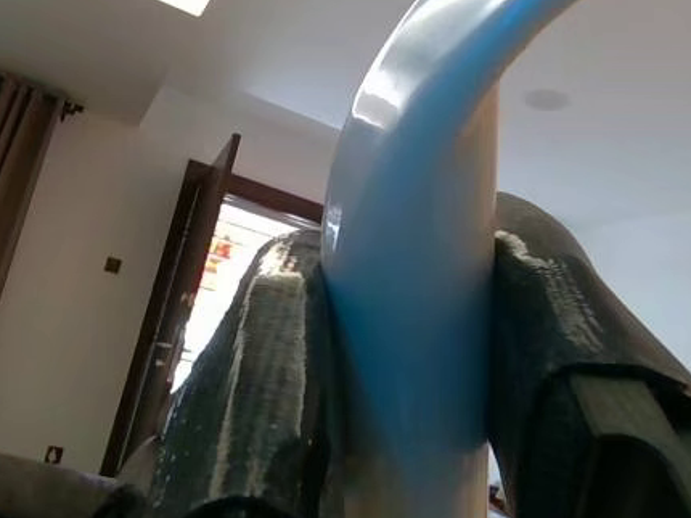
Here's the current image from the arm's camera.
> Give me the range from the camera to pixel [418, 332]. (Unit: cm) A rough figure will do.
7
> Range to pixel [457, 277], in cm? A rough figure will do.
7
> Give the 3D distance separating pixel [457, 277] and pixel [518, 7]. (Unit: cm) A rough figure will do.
3
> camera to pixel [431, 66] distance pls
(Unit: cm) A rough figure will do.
7
